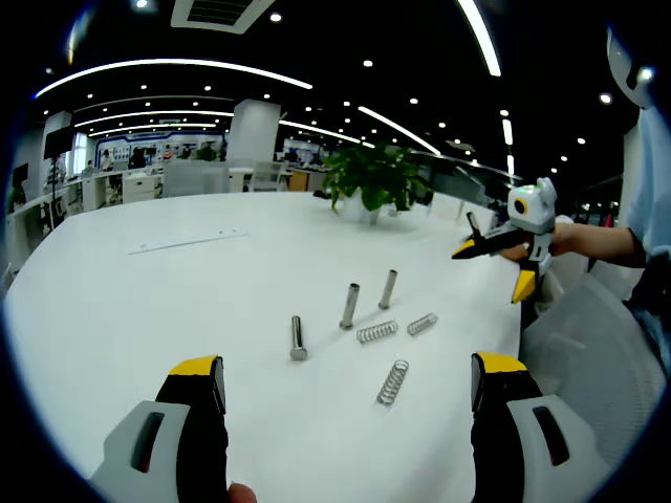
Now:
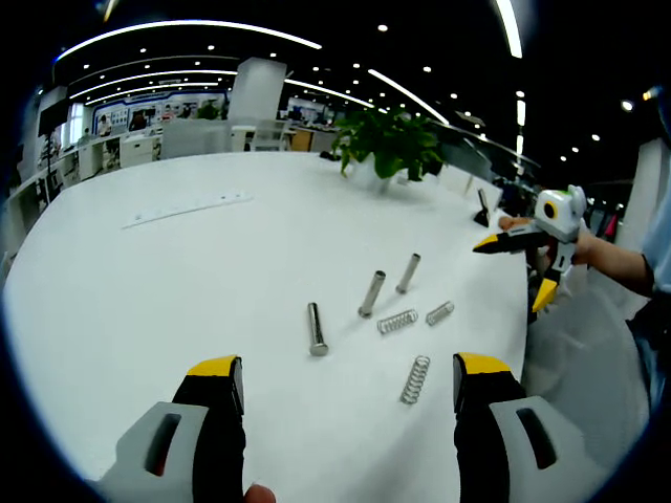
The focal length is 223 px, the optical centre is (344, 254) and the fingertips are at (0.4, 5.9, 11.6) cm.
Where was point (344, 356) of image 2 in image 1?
[324, 363]
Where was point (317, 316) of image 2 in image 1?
[300, 327]
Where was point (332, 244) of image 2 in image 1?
[319, 270]
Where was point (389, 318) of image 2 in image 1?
[369, 328]
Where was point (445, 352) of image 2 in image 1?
[424, 358]
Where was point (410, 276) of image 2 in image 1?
[390, 291]
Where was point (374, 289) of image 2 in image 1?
[352, 301]
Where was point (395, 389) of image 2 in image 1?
[373, 391]
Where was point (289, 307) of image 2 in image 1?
[275, 321]
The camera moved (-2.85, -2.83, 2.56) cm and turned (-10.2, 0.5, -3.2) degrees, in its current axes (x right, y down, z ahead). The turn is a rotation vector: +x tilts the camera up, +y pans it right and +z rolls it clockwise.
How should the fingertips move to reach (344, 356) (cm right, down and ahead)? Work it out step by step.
Same point in image 1: (324, 363)
Lens distortion: small
With the camera's turn undone = (324, 363) rotated by (10.2, -0.5, 3.2) degrees = (319, 316)
Disparity in y = 316 - 356 = -40 px
Pixels from centre = 316 - 254 = 62 px
Depth = (focal length · move down - pixels from centre · move ahead) / disparity = (223 · (-2.83) - 62 · 2.56) / (-40) = (-631.09 - 158.72) / (-40) = -789.81 / (-40) = 19.7 cm
Right of the camera ≈ 0.0 cm
Down from the camera ≈ 9.8 cm
From the fingertips = (right, down, depth) - fingertips = (0.0, 9.8, 19.7) - (0.4, 5.9, 11.6) = (-0.4, 3.9, 8.1) cm
Between the fingers? no
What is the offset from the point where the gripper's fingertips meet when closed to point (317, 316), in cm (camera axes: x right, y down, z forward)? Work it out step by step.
Same point in image 1: (300, 327)
Lens distortion: small
With the camera's turn undone = (300, 327) rotated by (10.2, -0.5, 3.2) degrees = (297, 283)
Disparity in y = 283 - 316 = -33 px
Pixels from centre = 283 - 254 = 29 px
Depth = (focal length · move down - pixels from centre · move ahead) / disparity = (223 · (-2.83) - 29 · 2.56) / (-33) = (-631.09 - 74.24) / (-33) = -705.33 / (-33) = 21.4 cm
Right of the camera ≈ -2.7 cm
Down from the camera ≈ 6.1 cm
From the fingertips = (right, down, depth) - fingertips = (-2.7, 6.1, 21.4) - (0.4, 5.9, 11.6) = (-3.1, 0.2, 9.8) cm
Between the fingers? no
